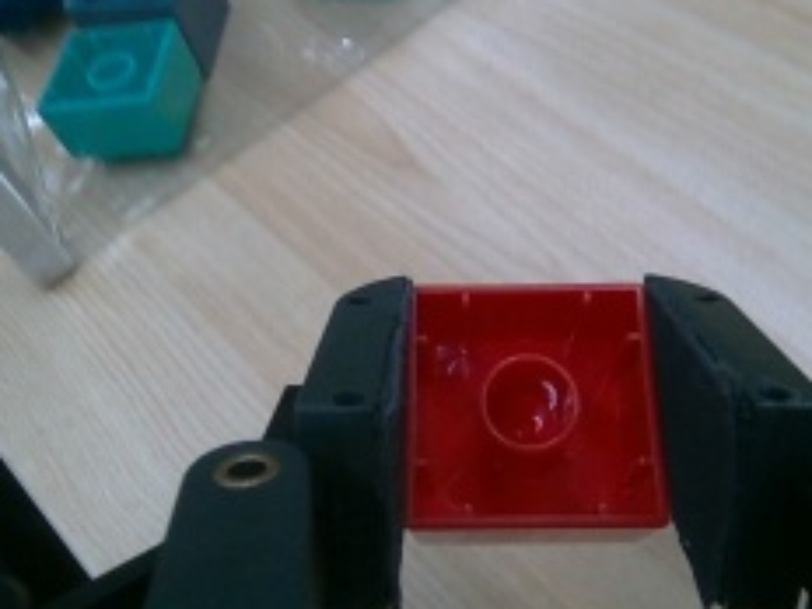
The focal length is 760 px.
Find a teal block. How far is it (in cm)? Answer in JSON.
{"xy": [120, 99], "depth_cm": 19.6}
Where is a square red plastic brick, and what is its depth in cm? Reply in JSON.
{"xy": [530, 414], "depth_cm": 10.5}
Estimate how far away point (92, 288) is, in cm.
19.7
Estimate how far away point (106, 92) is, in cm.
20.0
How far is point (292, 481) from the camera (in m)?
0.068
